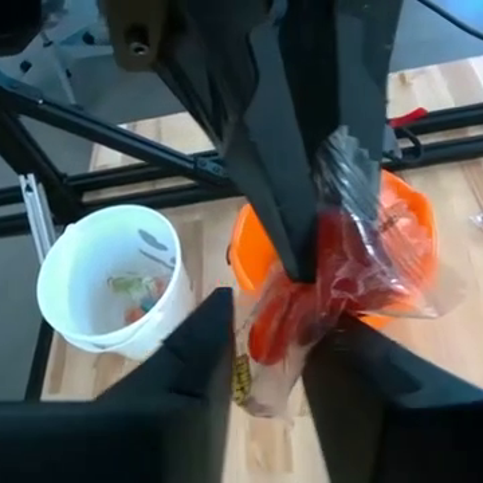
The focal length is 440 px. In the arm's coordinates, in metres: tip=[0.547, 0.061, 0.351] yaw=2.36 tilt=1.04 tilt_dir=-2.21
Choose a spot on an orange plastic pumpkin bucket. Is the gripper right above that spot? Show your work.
Orange plastic pumpkin bucket: at (252, 255)
Spot straight below the gripper: below the picture
Gap right in the picture ≈ -0.049 m
Gap up in the picture ≈ 0.183 m
Picture right, in the arm's axes = (cos(yaw), sin(yaw)) = (cos(2.36), sin(2.36)) = (-0.710, 0.704)
Picture up, in the arm's axes = (-sin(yaw), cos(yaw)) = (-0.704, -0.710)
Move = gap right * picture right + gap up * picture up = -0.049 * (-0.710, 0.704) + 0.183 * (-0.704, -0.710) = (-0.094, -0.164) m
Target = tip + move = (0.547, 0.061) + (-0.094, -0.164) = (0.453, -0.103) m
Length of the move = sqrt((-0.094)^2 + (-0.164)^2) = 0.189 m
Lined up (within 0.02 m)? 0.189 >= 0.02, so no
